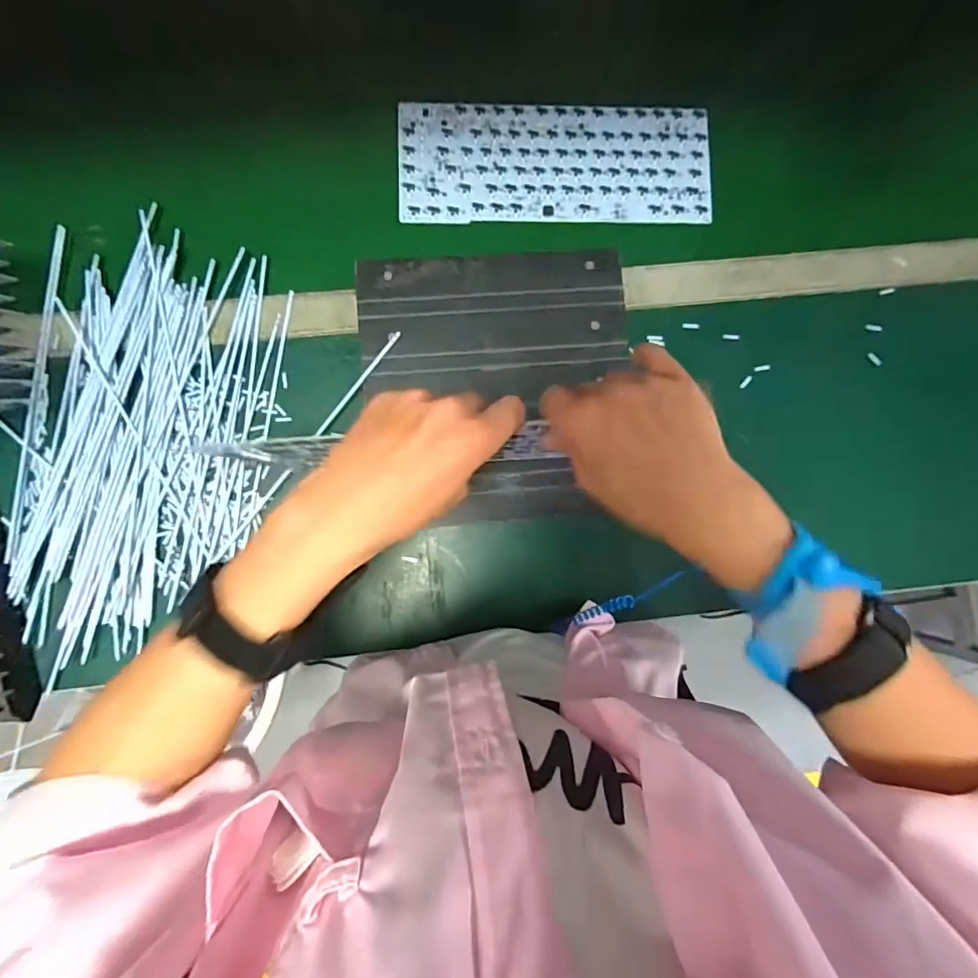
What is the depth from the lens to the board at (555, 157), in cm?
48.4
